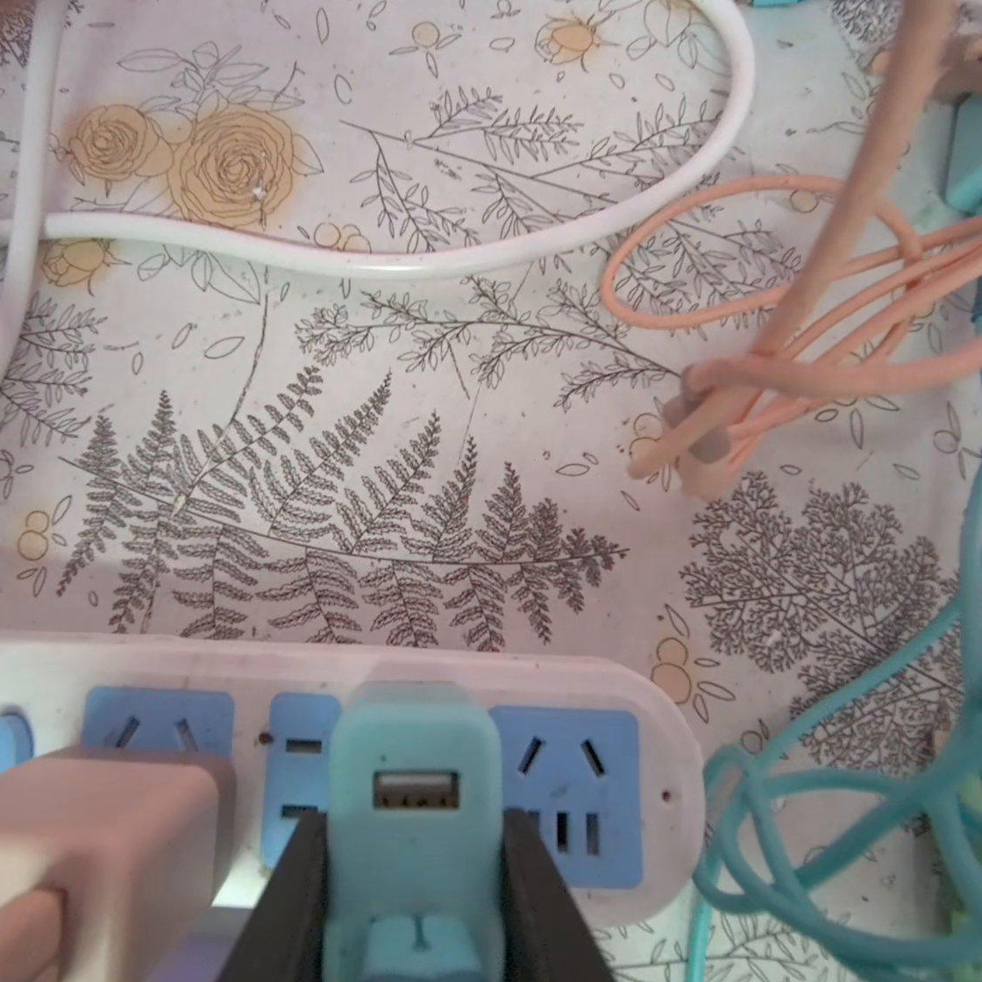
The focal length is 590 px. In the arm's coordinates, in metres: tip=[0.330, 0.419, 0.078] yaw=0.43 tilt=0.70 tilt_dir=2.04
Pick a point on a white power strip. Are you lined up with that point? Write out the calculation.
White power strip: at (169, 672)
Going straight down, the gripper lands at: (409, 849)
Error right in the image ~ -0.056 m
Error up in the image ~ 0.025 m
Image right, in the arm's axes = (cos(yaw), sin(yaw)) = (cos(0.43), sin(0.43)) = (0.909, 0.417)
Image up, in the arm's axes = (-sin(yaw), cos(yaw)) = (-0.417, 0.909)
Move = error right * image right + error up * image up = -0.056 * (0.909, 0.417) + 0.025 * (-0.417, 0.909) = (-0.061, -0.001) m
Goal = tip + move = (0.330, 0.419) + (-0.061, -0.001) = (0.269, 0.418) m
Length of the move = sqrt((-0.061)**2 + (-0.001)**2) = 0.061 m
Lined up (within 0.02 m)? 0.061 >= 0.02, so no
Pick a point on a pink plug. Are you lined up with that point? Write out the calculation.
Pink plug: at (20, 874)
Going straight down, the gripper lands at: (409, 849)
Error right in the image ~ -0.055 m
Error up in the image ~ 0.000 m
Image right, in the arm's axes = (cos(yaw), sin(yaw)) = (cos(0.43), sin(0.43)) = (0.909, 0.417)
Image up, in the arm's axes = (-sin(yaw), cos(yaw)) = (-0.417, 0.909)
Move = error right * image right + error up * image up = -0.055 * (0.909, 0.417) + 0.000 * (-0.417, 0.909) = (-0.050, -0.023) m
Goal = tip + move = (0.330, 0.419) + (-0.050, -0.023) = (0.280, 0.396) m
Length of the move = sqrt((-0.050)**2 + (-0.023)**2) = 0.055 m
Lined up (within 0.02 m)? 0.055 >= 0.02, so no
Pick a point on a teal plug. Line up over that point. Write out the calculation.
Teal plug: at (415, 821)
Going straight down, the gripper lands at: (409, 849)
Error right in the image ~ 0.001 m
Error up in the image ~ 0.006 m
Image right, in the arm's axes = (cos(yaw), sin(yaw)) = (cos(0.43), sin(0.43)) = (0.909, 0.417)
Image up, in the arm's axes = (-sin(yaw), cos(yaw)) = (-0.417, 0.909)
Move = error right * image right + error up * image up = 0.001 * (0.909, 0.417) + 0.006 * (-0.417, 0.909) = (-0.002, 0.006) m
Goal = tip + move = (0.330, 0.419) + (-0.002, 0.006) = (0.328, 0.425) m
Length of the move = sqrt((-0.002)**2 + 0.006**2) = 0.006 m
Lined up before moving (within 0.02 m)? 0.006 < 0.02, so yes
